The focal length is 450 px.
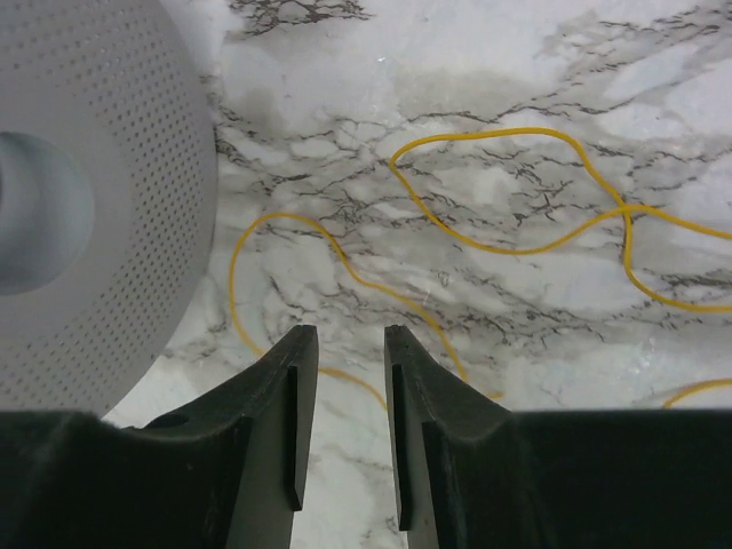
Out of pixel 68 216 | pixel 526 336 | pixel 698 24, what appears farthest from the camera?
pixel 526 336

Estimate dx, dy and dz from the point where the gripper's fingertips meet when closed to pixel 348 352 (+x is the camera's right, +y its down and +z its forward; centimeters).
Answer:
(-0.5, 2.0, 8.7)

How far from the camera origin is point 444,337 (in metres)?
0.21

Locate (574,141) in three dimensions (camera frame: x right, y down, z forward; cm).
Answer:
(8.0, -5.3, 17.4)

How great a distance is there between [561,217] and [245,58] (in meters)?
0.16

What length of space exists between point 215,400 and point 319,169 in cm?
15.1

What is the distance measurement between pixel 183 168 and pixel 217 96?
4.3cm

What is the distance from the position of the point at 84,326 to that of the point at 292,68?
0.473 feet

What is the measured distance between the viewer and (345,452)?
25.4 centimetres

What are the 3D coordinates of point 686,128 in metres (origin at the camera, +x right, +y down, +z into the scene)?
(0.115, -0.054, 0.160)

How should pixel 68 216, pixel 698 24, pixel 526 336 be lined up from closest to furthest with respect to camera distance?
pixel 698 24
pixel 68 216
pixel 526 336

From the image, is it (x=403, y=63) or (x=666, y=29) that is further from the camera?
(x=403, y=63)

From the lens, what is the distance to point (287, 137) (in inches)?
8.53

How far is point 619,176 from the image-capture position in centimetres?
17.2

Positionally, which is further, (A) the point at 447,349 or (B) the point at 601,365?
(A) the point at 447,349

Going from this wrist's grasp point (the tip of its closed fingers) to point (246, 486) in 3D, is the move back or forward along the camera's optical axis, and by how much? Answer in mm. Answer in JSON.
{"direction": "back", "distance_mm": 86}

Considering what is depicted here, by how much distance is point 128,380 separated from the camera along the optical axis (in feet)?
0.69

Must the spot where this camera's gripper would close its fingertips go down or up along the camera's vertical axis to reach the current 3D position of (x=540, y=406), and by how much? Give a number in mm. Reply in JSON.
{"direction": "down", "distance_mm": 40}

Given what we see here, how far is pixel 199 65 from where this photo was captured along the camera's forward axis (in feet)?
0.73

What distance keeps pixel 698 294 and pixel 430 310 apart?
0.352ft

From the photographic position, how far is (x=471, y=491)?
0.04 metres

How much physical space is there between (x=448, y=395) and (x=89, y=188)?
6.28 inches

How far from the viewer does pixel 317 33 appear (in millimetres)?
198

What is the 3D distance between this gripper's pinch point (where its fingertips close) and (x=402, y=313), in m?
0.07

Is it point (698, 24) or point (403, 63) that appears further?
point (403, 63)

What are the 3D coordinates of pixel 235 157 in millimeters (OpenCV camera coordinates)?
(-69, -61, 230)

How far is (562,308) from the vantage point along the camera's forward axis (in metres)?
0.19
